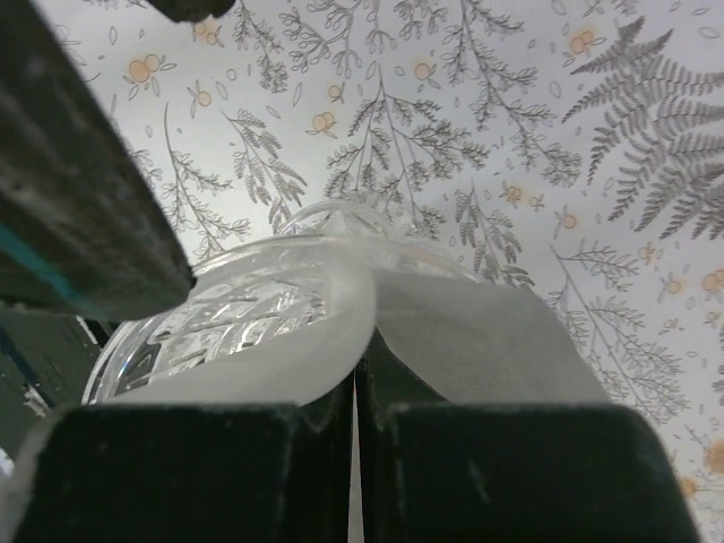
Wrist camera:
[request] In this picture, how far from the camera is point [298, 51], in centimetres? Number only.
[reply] 26.6
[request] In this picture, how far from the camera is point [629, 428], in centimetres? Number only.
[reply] 3.3
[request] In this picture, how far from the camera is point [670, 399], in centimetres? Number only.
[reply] 31.9
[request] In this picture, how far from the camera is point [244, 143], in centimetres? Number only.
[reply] 28.0
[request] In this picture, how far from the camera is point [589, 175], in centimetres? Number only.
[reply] 28.1
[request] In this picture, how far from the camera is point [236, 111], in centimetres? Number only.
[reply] 27.5
